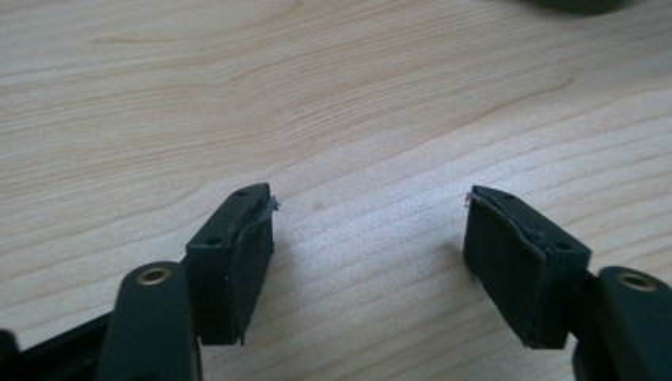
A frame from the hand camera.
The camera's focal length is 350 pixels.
**Guess how far point (555,257) is from the lens. (Unit: metres)**
Roughly 0.077 metres

**In this photo, does point (645,337) lie less than 0.1 metres from the point the shot was taken from? (Y/N)**
Y

**What's the camera's distance to point (455,291) in metres?**
Roughly 0.147 metres

